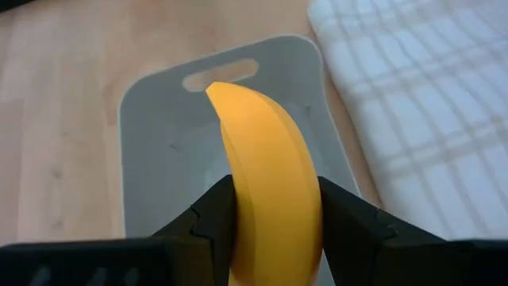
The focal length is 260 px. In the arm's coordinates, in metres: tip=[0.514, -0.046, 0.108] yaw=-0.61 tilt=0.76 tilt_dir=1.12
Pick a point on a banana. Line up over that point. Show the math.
Banana: at (266, 151)
Spot straight below the gripper: (280, 190)
Offset right in the image ≈ -0.002 m
Offset up in the image ≈ 0.008 m
Image right, in the arm's axes = (cos(yaw), sin(yaw)) = (cos(-0.61), sin(-0.61)) = (0.820, -0.573)
Image up, in the arm's axes = (-sin(yaw), cos(yaw)) = (0.573, 0.820)
Move = offset right × image right + offset up × image up = -0.002 × (0.820, -0.573) + 0.008 × (0.573, 0.820) = (0.003, 0.008) m
Goal = tip + move = (0.514, -0.046) + (0.003, 0.008) = (0.517, -0.038) m
Distance to move = √(0.003² + 0.008²) = 0.009 m
Lined up already (within 0.02 m)? 0.009 < 0.02, so yes
